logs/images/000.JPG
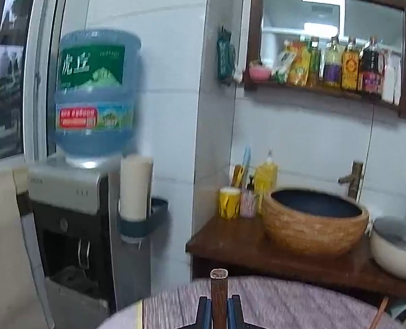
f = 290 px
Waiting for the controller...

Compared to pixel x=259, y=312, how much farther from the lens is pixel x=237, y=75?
423 millimetres
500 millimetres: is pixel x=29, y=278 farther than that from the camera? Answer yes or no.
Yes
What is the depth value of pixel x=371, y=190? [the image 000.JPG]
1092 millimetres
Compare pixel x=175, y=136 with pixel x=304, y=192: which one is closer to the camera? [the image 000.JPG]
Pixel x=175, y=136
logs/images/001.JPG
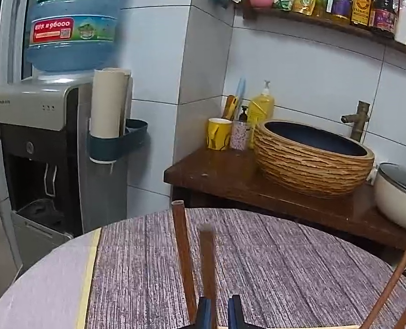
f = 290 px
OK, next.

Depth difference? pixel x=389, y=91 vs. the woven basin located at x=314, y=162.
227 millimetres
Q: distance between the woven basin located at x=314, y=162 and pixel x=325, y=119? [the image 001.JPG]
438 millimetres
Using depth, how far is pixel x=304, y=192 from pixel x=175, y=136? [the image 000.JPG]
550 millimetres
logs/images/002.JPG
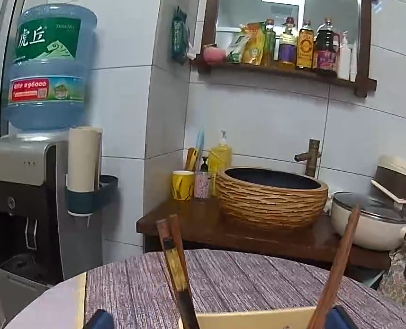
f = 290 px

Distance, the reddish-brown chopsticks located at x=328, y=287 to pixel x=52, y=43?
833 millimetres
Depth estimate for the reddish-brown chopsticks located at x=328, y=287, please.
230 millimetres
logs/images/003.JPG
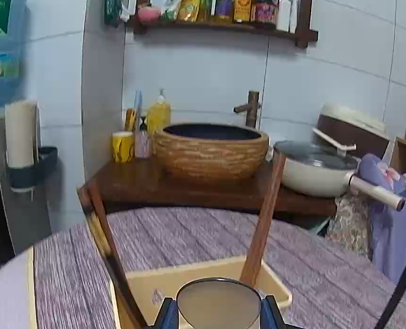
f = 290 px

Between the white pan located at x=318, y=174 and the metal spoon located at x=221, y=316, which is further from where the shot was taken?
The white pan
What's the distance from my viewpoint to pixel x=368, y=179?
800 millimetres
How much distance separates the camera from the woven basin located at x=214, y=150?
822 millimetres
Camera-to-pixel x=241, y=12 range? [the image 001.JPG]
1048 millimetres
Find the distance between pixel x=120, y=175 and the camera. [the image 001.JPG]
917 millimetres
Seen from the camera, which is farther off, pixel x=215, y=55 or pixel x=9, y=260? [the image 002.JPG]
Pixel x=215, y=55
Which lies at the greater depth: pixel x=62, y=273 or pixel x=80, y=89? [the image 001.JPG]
Pixel x=80, y=89
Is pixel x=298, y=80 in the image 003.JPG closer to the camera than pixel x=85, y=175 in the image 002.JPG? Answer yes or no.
No
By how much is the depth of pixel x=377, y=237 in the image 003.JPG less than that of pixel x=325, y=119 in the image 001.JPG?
305 millimetres
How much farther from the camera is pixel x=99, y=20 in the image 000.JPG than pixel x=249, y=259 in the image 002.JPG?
332 millimetres
